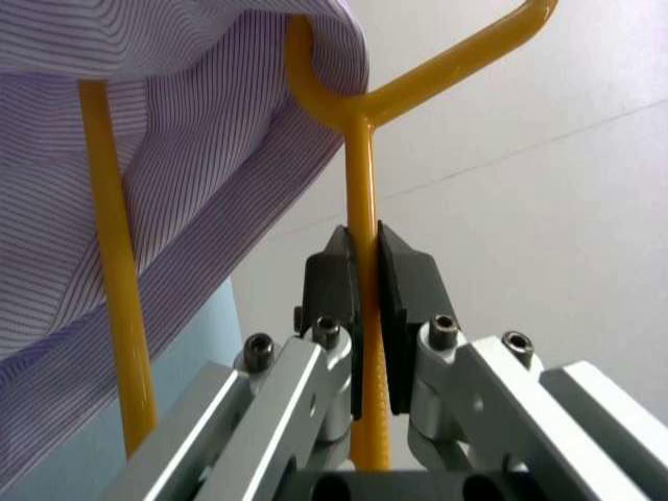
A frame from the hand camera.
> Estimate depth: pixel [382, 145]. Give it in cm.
62.6
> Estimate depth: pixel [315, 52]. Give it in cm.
14.7
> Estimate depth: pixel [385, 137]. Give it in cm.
63.0
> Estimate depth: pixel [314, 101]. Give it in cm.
14.3
